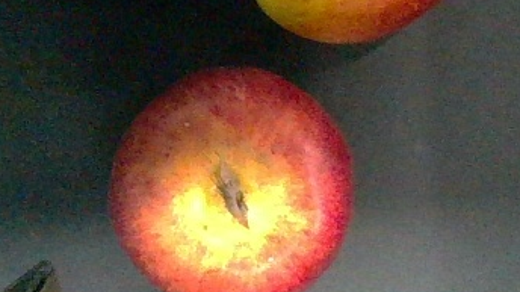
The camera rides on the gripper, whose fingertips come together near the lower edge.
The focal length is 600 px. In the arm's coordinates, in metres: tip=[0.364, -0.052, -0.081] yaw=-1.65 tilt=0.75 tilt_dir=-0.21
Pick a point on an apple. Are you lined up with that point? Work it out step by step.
Apple: pixel (232, 191)
Where the gripper would land if it went straight down: (254, 285)
Error right in the image ~ -0.008 m
Error up in the image ~ 0.025 m
Image right, in the arm's axes = (cos(yaw), sin(yaw)) = (cos(-1.65), sin(-1.65)) = (-0.079, -0.997)
Image up, in the arm's axes = (-sin(yaw), cos(yaw)) = (0.997, -0.079)
Move = error right * image right + error up * image up = -0.008 * (-0.079, -0.997) + 0.025 * (0.997, -0.079) = (0.026, 0.006) m
Goal = tip + move = (0.364, -0.052) + (0.026, 0.006) = (0.390, -0.046) m
Distance to move = sqrt(0.026**2 + 0.006**2) = 0.027 m
Lined up (within 0.02 m)? 0.027 >= 0.02, so no
